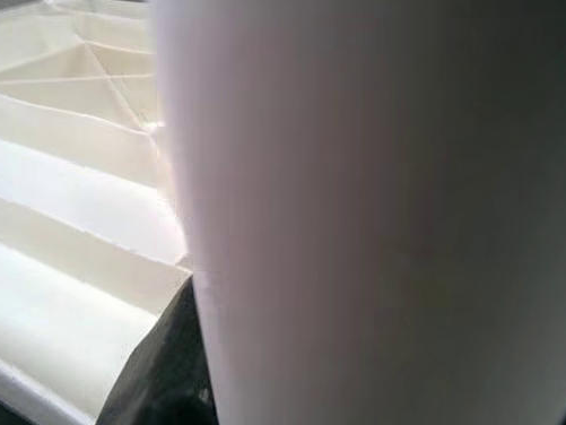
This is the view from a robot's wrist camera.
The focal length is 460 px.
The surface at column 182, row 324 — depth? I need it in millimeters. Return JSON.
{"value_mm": 65}
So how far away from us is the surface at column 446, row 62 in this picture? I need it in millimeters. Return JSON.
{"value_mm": 42}
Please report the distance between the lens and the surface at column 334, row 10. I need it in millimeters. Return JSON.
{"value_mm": 43}
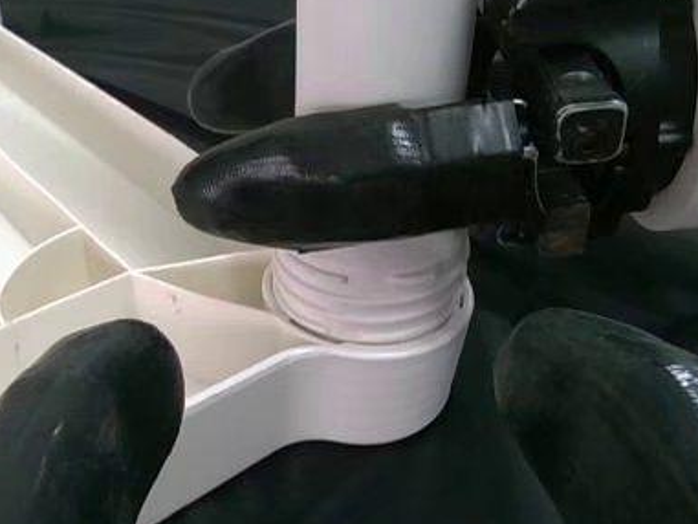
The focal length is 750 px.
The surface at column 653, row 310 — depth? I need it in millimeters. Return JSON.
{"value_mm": 198}
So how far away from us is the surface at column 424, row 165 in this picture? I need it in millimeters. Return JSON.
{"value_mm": 111}
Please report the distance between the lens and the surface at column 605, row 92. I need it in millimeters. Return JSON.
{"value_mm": 118}
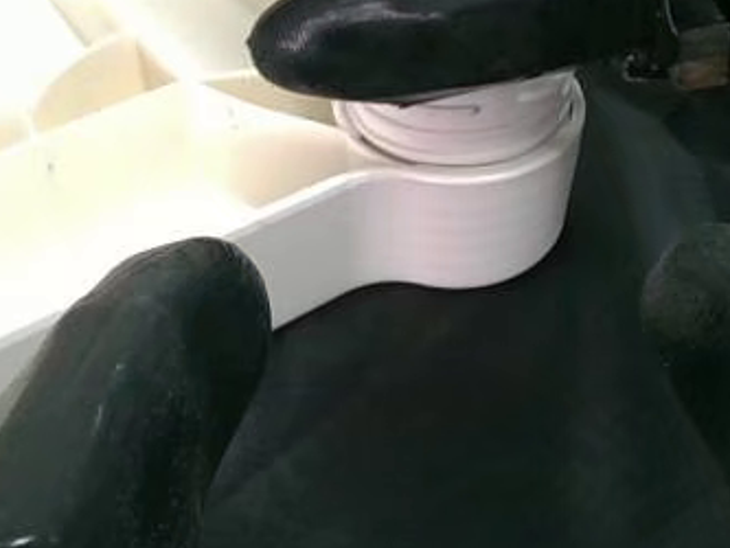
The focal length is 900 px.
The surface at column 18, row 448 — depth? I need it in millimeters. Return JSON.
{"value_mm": 61}
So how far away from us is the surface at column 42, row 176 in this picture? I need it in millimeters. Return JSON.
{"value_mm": 139}
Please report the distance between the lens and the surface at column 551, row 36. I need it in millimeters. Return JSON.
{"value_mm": 117}
